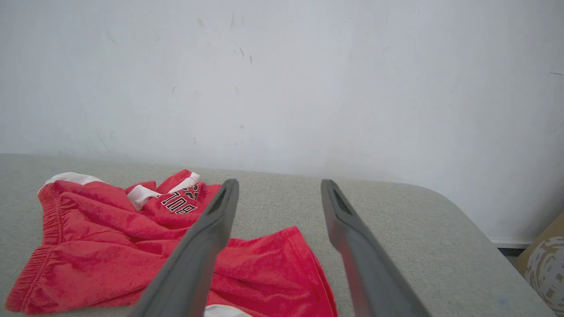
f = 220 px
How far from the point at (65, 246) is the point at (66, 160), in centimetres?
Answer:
About 32.8 cm.
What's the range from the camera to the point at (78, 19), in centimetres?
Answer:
About 42.2 cm.
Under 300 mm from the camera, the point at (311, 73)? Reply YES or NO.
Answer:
NO.
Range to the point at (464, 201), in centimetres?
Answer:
About 56.8 cm.
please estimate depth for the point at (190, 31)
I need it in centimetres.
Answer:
About 42.2 cm.
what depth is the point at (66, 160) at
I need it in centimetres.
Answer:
About 42.7 cm.
